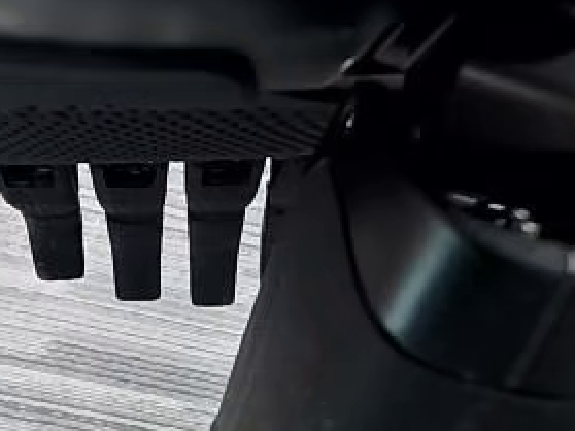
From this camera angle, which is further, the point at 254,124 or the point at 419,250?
the point at 254,124

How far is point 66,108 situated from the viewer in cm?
6.8

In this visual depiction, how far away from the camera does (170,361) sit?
564mm

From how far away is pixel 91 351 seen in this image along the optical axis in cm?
54.9

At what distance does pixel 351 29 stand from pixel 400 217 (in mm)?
17

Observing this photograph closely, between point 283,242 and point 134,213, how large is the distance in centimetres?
9.0

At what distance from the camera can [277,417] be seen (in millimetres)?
62

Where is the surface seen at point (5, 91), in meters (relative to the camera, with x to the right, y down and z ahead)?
(-0.028, -0.012, 0.061)

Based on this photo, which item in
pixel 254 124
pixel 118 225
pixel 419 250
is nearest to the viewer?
pixel 419 250

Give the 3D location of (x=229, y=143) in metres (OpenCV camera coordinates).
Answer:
(-0.007, -0.009, 0.081)

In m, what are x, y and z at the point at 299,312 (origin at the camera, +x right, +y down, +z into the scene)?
(0.001, 0.009, 0.060)

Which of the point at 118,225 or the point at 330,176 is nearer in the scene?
the point at 330,176

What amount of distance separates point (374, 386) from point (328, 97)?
0.029 m

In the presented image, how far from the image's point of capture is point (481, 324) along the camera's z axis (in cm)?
5.1

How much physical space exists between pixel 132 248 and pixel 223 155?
8.3 cm

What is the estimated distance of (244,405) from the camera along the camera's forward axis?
0.067m

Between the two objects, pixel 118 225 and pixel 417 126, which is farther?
pixel 118 225

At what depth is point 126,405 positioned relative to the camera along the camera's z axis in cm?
53.3

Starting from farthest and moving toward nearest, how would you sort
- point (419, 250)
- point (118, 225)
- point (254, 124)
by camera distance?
point (118, 225) > point (254, 124) > point (419, 250)

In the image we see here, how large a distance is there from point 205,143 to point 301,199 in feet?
0.075

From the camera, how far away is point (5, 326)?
1.760 feet

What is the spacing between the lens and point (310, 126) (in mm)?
73

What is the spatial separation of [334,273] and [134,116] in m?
0.032
